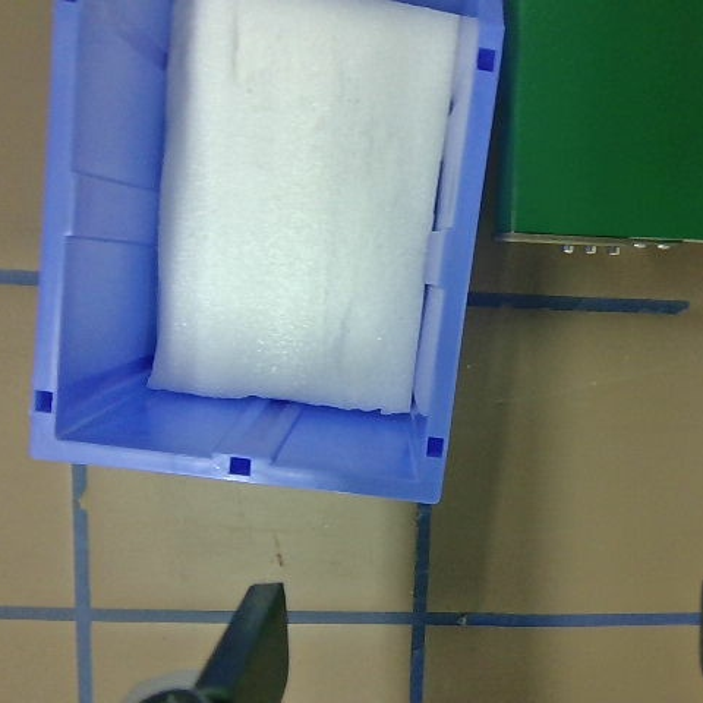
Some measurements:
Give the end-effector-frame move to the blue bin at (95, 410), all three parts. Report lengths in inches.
7.8 left, 0.1 up and 8.1 forward
